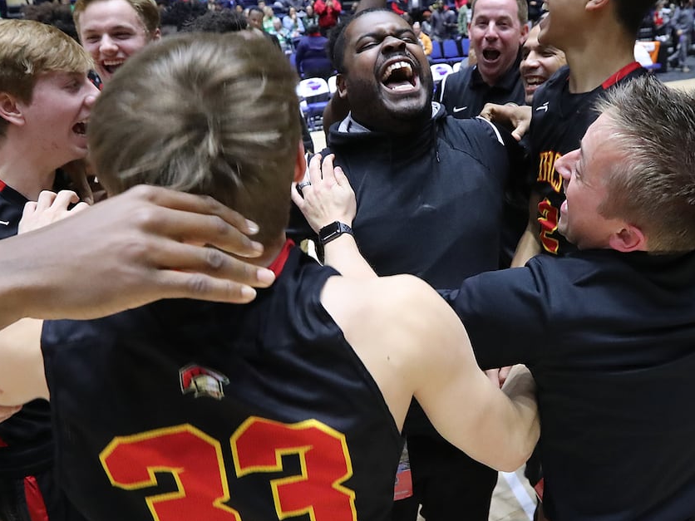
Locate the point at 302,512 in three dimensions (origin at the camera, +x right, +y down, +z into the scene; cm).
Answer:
(-8, 43, 109)

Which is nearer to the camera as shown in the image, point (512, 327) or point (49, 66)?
point (512, 327)

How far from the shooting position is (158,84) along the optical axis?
90 cm

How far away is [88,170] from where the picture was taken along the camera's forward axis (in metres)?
2.45

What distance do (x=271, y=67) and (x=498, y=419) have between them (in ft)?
2.58

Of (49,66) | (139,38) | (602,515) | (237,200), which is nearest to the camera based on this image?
(237,200)

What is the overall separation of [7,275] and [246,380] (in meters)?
0.39

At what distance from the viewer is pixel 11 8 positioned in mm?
13946

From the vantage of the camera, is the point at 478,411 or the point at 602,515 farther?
the point at 602,515

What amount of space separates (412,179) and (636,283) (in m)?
0.92

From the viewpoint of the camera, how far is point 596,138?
4.75 ft

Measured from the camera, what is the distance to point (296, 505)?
3.54 ft

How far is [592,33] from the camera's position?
2.25 metres

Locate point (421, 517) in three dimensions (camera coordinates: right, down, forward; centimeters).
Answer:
(37, 130, 324)

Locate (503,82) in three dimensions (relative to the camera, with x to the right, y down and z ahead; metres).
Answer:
(0.84, -0.96, 3.61)

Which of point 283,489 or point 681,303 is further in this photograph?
point 681,303

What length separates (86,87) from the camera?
2.05 metres

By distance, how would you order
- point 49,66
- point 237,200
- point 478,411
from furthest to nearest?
point 49,66 → point 478,411 → point 237,200

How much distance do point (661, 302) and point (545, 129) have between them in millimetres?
1047

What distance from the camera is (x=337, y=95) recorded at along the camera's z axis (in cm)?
263

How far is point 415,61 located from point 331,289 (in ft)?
4.65

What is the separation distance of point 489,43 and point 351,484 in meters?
3.10

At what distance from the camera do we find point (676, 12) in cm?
1550
